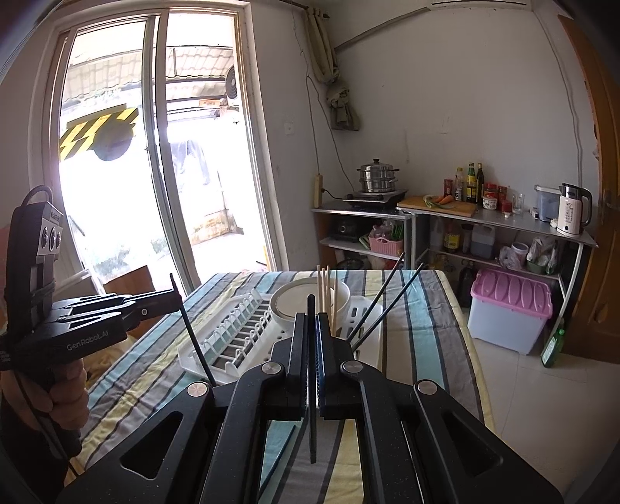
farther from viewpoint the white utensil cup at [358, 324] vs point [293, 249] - point [293, 249]
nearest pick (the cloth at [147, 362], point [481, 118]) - the cloth at [147, 362]
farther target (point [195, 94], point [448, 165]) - point [195, 94]
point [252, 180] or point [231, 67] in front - point [252, 180]
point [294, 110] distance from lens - 1.41m
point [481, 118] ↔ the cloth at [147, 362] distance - 1.94m
